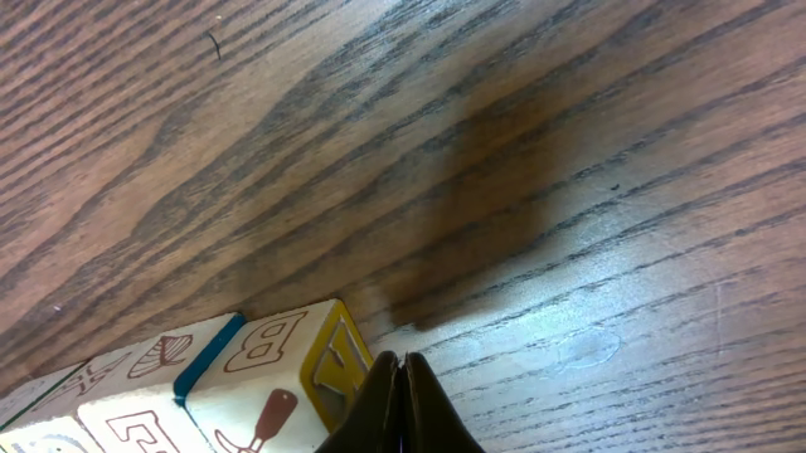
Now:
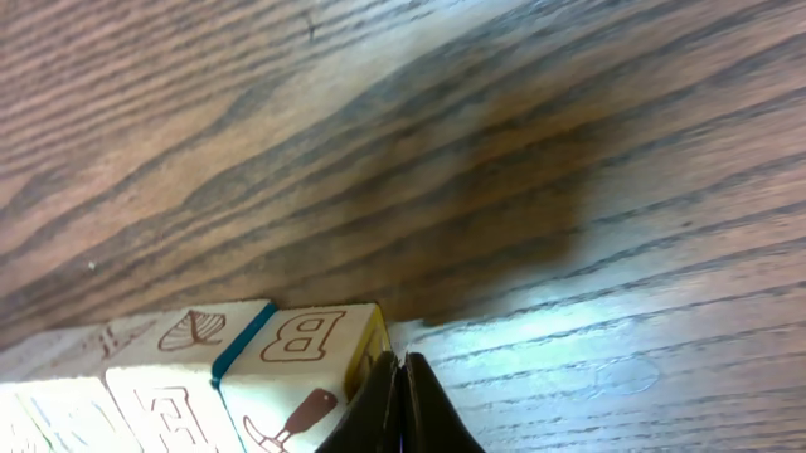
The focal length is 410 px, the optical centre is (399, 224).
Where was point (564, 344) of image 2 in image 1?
[521, 324]
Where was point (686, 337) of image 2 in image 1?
[639, 301]
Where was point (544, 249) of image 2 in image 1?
[482, 232]
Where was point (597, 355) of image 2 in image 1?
[555, 331]
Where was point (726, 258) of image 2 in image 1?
[661, 216]
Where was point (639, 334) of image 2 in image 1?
[591, 304]
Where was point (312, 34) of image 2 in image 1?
[219, 52]
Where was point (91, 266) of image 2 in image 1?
[56, 308]
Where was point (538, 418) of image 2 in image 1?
[510, 401]
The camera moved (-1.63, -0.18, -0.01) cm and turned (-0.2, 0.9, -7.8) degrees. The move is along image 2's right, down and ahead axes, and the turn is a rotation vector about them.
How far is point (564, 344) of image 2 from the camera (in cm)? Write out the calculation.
Match in image 1: (521, 324)
Lens distortion: small
Corrected for the turn = (521, 324) rotated by (0.2, -0.9, 7.8) degrees = (499, 337)
Shift in x = 499 − 564 = -65 px
Pixels from centre = 499 − 399 = 100 px
Depth = (focal length × move right − pixels from centre × move ahead) / shift = (410 × (-1.63) − 100 × (-0.01)) / (-65) = (-668.3 − (-1)) / (-65) = -667.3 / (-65) = 10.3 cm
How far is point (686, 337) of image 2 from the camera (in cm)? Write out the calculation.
Match in image 1: (639, 301)
Lens distortion: small
Corrected for the turn = (639, 301) rotated by (0.2, -0.9, 7.8) degrees = (618, 330)
Shift in x = 618 − 686 = -68 px
Pixels from centre = 618 − 399 = 219 px
Depth = (focal length × move right − pixels from centre × move ahead) / shift = (410 × (-1.63) − 219 × (-0.01)) / (-68) = (-668.3 − (-2.19)) / (-68) = -666.11 / (-68) = 9.8 cm
